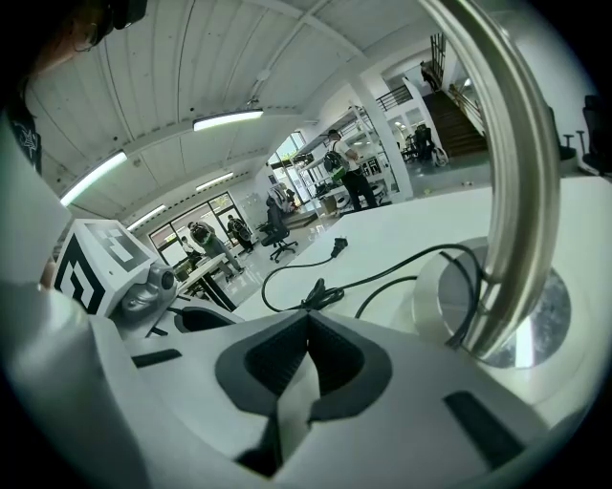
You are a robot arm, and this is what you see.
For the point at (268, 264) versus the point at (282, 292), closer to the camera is the point at (282, 292).
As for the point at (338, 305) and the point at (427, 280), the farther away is the point at (338, 305).
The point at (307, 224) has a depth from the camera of 4.0 meters.
